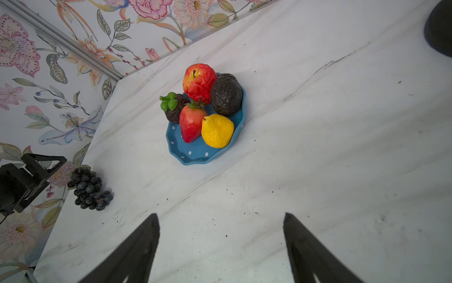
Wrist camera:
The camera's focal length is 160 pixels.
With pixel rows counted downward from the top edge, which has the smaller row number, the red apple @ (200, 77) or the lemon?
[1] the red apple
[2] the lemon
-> 1
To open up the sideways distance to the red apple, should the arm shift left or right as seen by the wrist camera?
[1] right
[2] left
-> 1
